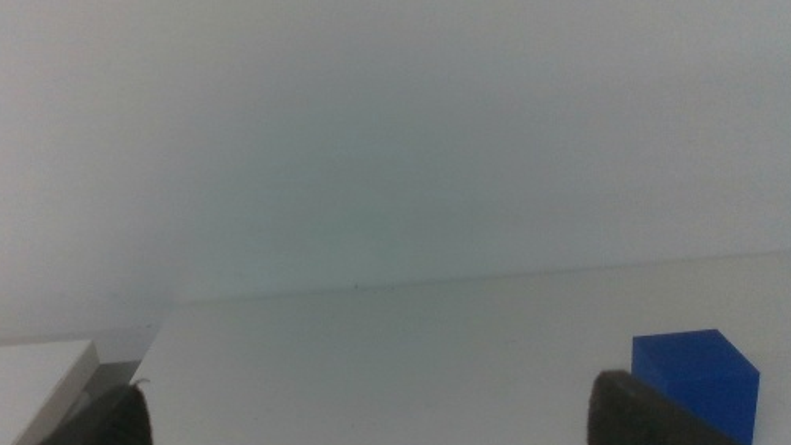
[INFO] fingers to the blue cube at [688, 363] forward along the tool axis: 238 mm
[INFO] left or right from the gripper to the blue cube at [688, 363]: right
